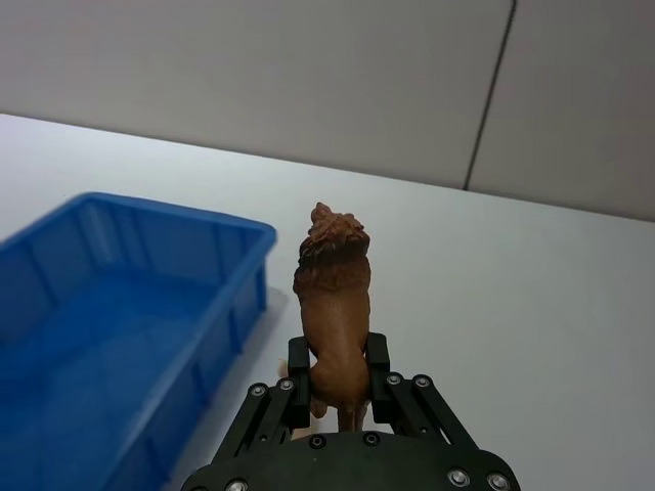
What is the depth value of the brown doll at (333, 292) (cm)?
16.4
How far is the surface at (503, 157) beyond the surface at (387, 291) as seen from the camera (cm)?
13.2
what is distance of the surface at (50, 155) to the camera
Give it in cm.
54.7
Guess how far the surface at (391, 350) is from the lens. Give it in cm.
31.0
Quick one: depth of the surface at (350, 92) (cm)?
50.3
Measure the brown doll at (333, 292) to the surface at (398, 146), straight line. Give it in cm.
40.3
